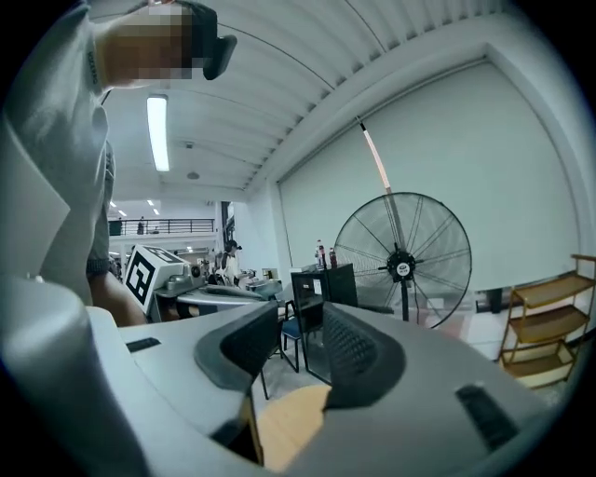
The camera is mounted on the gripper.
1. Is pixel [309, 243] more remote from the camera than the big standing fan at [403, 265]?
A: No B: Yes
B
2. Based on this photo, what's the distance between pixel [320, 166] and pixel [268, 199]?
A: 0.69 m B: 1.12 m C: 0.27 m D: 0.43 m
B
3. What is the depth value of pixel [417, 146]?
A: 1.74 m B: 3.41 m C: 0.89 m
C
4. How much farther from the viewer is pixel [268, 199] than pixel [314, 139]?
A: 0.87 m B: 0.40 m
A
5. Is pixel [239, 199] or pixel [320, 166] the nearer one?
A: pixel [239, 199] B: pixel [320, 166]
B
